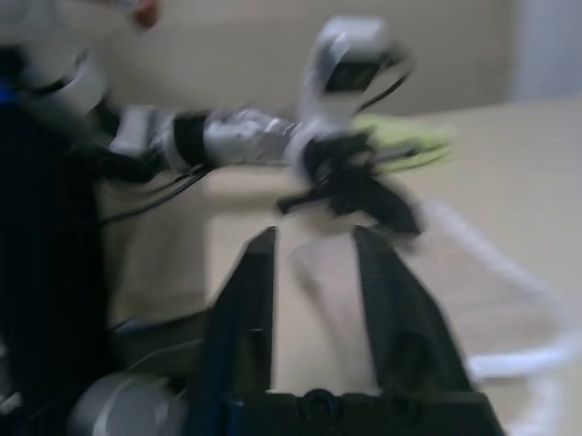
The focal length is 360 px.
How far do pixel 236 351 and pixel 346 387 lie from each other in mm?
164

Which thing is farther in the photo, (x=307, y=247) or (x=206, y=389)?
(x=307, y=247)

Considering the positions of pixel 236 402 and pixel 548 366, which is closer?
pixel 236 402

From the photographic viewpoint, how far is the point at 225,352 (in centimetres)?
7.5

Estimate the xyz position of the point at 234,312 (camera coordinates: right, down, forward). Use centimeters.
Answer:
(-1.2, 2.3, 8.5)

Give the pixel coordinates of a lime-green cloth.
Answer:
(404,138)

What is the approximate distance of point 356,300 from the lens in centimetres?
27.2

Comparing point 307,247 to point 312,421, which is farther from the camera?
point 307,247

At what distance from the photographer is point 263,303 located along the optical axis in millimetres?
92

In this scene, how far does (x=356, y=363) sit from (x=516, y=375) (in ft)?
0.346

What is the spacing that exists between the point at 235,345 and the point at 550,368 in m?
0.249

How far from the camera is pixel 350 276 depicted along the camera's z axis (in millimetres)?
295

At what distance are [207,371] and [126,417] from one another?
1.153 ft

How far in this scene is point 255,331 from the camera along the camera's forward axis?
8.3cm

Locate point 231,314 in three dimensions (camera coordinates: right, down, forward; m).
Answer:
(-0.013, 0.023, 0.085)

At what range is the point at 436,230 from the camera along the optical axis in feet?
1.175

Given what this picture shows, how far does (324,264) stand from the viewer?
31.8cm

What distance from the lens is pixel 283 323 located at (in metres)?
0.267
